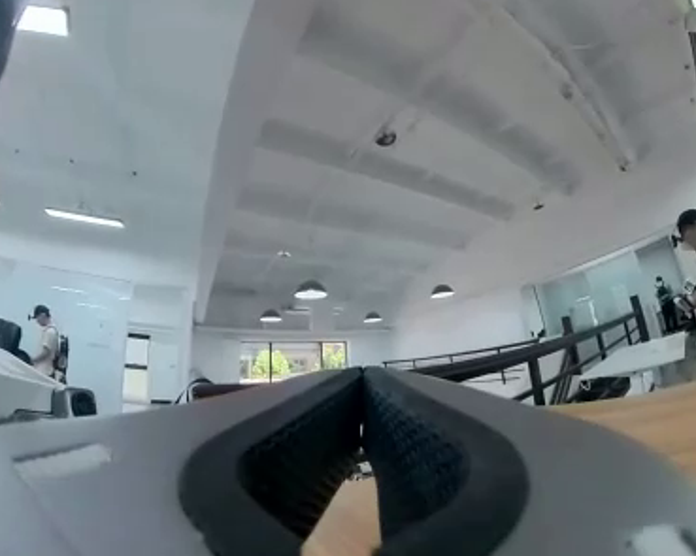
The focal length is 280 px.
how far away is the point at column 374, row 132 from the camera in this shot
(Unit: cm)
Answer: It's 306.2 centimeters away.
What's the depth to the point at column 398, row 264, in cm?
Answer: 683.6 centimeters from the camera.
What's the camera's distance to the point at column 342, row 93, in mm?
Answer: Looks like 2501 millimeters.
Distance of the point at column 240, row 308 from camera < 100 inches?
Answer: No.
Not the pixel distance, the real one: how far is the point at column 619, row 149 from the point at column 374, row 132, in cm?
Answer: Close to 376.1 centimeters.
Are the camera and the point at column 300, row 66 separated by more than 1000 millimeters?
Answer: Yes.
